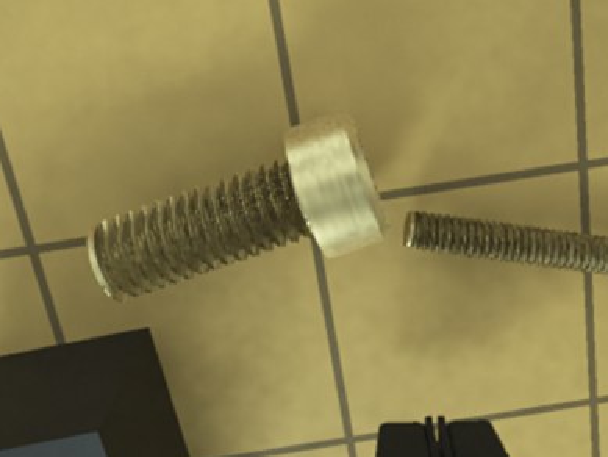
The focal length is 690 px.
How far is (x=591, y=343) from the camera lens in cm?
11.2

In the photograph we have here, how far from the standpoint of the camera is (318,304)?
0.110 m

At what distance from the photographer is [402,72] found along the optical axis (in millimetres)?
97

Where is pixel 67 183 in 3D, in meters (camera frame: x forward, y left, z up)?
(0.104, 0.035, 0.007)

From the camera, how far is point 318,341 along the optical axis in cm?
11.3

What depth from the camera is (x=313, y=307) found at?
11.0 cm

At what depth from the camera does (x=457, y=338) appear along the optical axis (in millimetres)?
112

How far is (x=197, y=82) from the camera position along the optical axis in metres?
0.099

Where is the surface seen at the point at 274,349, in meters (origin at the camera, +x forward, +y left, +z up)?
(0.113, 0.005, -0.020)

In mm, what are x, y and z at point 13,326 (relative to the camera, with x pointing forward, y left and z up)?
(112, 45, -15)

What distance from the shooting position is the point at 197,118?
0.100 m

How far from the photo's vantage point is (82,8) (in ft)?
0.314
